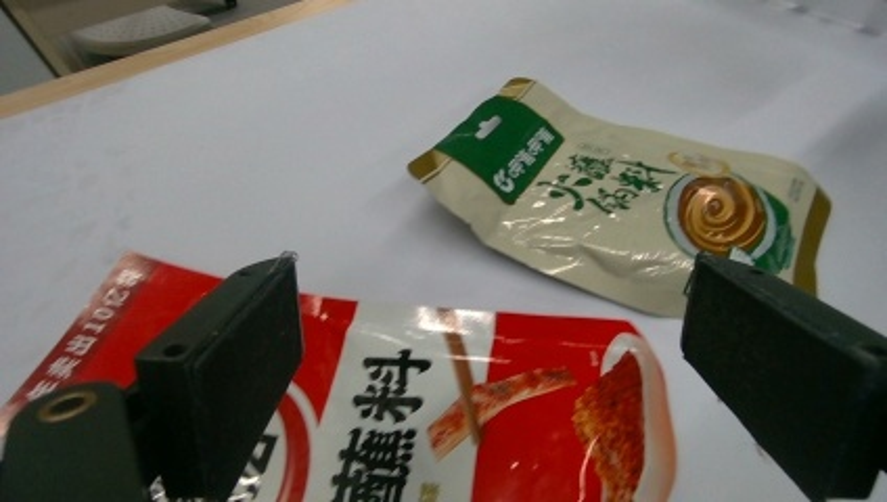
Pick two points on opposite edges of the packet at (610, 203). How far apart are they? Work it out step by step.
Real size ≈ 17.7 cm
Edges: (434, 147), (813, 268)
Apparent size = √((813 - 434)² + (268 - 147)²) = 398 px
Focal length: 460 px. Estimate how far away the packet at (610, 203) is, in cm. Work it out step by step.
Depth = focal length · real size / apparent size = 460 · 17.7 / 398 = 20.5 cm
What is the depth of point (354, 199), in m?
0.240
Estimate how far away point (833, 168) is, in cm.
23.8
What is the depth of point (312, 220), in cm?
23.2
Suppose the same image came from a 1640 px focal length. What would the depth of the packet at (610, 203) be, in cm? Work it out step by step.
Depth = focal length · real size / apparent size = 1640 · 17.7 / 398 = 72.9 cm
